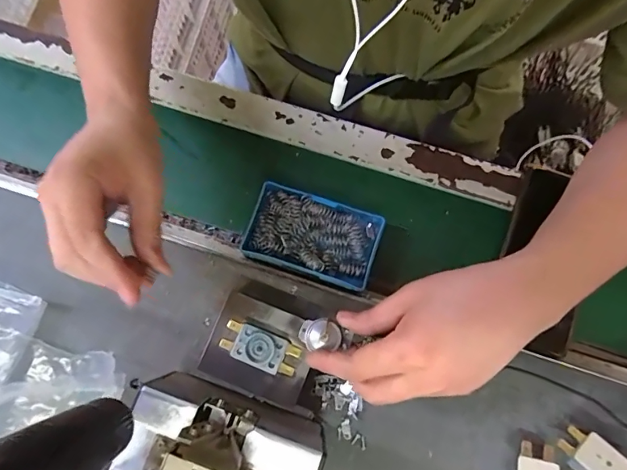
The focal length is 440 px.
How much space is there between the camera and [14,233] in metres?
0.387

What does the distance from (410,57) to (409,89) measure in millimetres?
68

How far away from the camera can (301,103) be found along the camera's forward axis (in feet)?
1.522

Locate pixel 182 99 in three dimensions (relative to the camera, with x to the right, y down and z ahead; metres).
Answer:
(-0.131, -0.135, 0.440)

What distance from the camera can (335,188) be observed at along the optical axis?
434 mm

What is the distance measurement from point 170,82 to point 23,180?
0.173 meters

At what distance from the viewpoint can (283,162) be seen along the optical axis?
43.3cm

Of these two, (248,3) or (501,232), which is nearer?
(248,3)

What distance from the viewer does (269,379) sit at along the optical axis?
1.111ft

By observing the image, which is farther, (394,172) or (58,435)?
(394,172)

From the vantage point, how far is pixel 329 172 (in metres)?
0.436

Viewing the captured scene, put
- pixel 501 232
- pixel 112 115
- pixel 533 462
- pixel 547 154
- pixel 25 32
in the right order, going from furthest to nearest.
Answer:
pixel 547 154
pixel 25 32
pixel 501 232
pixel 533 462
pixel 112 115

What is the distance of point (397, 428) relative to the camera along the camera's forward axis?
35.0 cm

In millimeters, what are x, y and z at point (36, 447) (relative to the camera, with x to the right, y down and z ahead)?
(-116, 89, 184)

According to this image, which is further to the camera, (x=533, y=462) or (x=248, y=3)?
(x=248, y=3)

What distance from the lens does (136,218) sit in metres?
0.268

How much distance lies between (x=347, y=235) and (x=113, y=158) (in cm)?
20.6

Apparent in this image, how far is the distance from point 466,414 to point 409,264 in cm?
13.4

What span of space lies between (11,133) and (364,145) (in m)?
0.347

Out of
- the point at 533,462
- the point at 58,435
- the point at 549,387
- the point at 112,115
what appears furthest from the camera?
the point at 549,387

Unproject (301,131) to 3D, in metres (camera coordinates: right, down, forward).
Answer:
(-0.012, -0.102, 0.434)

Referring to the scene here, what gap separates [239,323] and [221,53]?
0.950 metres

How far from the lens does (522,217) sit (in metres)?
0.403
